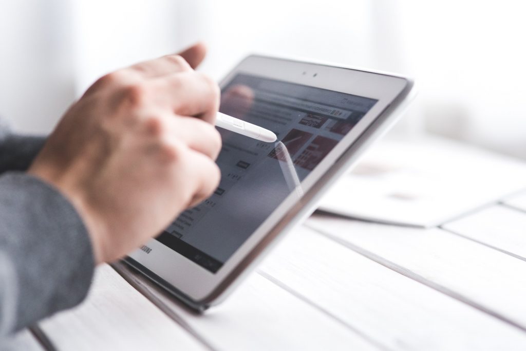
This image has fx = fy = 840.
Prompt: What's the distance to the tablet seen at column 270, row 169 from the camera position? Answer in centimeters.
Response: It's about 49.0 centimeters away.

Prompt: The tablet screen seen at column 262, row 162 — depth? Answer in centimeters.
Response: Looks like 49.9 centimeters.

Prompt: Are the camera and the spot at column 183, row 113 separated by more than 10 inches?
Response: yes

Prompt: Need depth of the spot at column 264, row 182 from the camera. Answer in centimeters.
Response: 48.6 centimeters or so.

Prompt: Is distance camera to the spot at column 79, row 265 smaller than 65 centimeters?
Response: yes

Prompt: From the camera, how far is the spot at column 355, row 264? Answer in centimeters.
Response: It's 52.1 centimeters away.

